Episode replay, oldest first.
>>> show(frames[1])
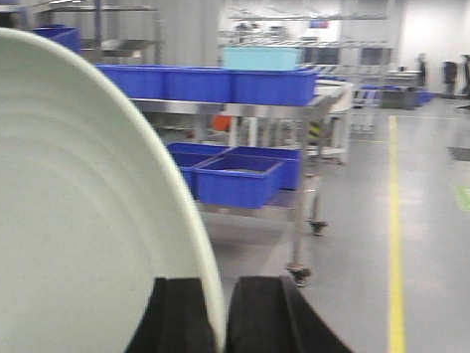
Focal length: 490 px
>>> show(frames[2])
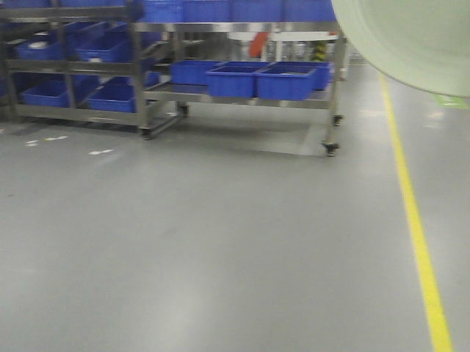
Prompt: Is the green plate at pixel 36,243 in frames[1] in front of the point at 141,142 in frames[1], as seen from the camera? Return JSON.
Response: {"estimate": false}

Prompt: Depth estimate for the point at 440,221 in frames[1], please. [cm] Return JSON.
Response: {"estimate_cm": 308.6}

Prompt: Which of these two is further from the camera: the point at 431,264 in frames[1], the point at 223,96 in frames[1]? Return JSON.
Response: {"estimate": "point at 431,264 in frames[1]"}

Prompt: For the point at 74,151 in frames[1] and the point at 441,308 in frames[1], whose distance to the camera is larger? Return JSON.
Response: {"estimate": "point at 441,308 in frames[1]"}

